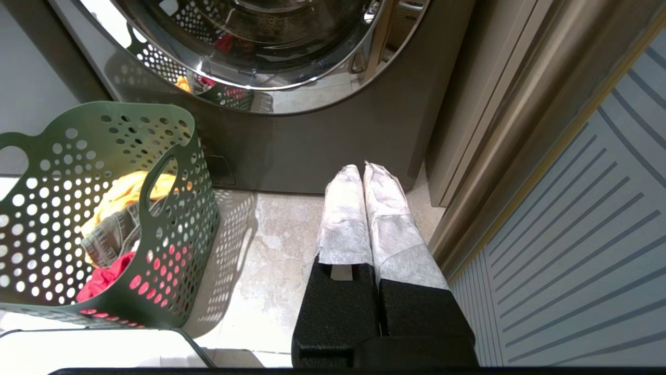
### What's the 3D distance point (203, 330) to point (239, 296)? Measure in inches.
about 4 in

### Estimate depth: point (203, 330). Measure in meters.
about 0.68 m

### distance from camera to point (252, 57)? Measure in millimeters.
about 558 mm

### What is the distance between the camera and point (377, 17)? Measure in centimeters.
about 48 cm

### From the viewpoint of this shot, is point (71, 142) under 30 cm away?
no

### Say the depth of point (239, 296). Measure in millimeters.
about 728 mm

